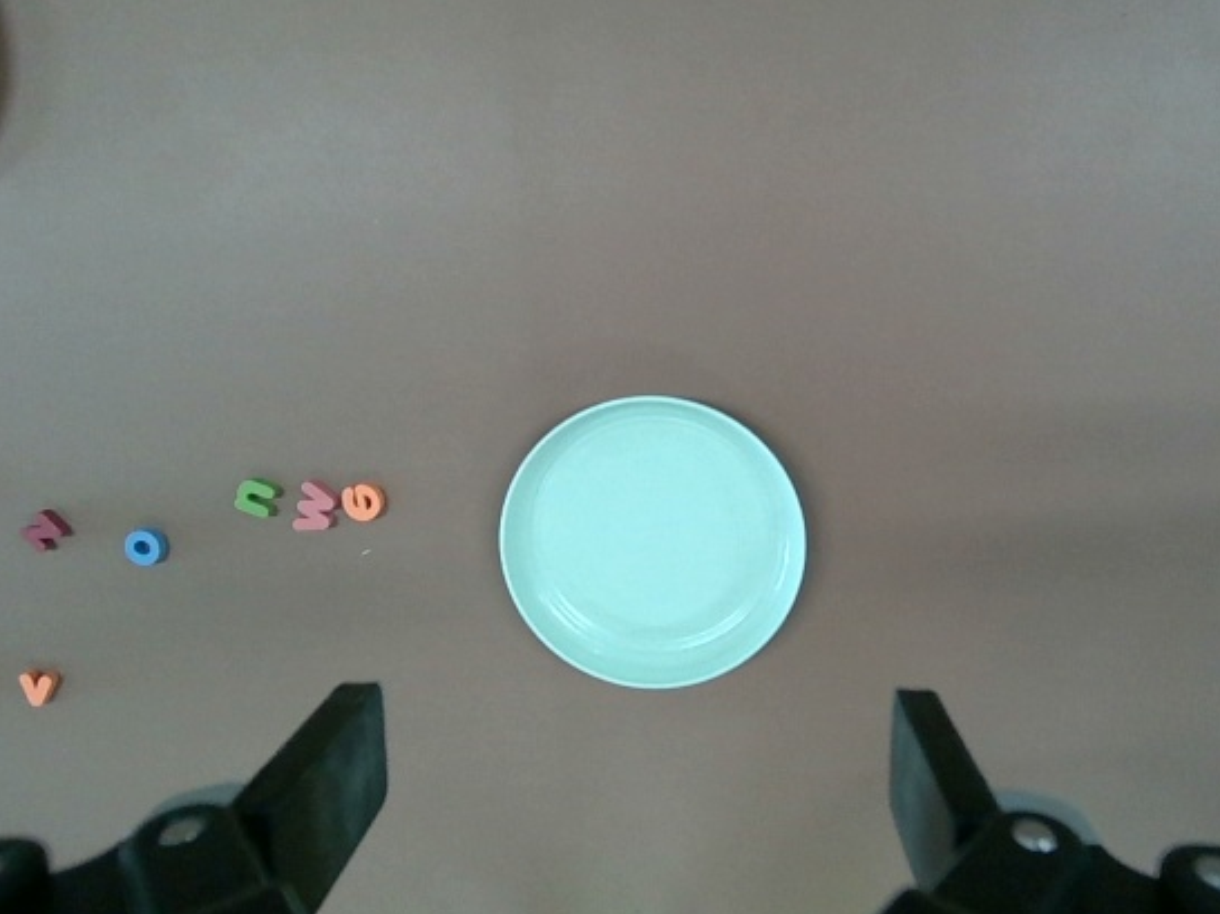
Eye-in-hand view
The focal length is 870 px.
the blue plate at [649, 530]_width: 0.198 metres
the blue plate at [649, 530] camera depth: 0.579 metres
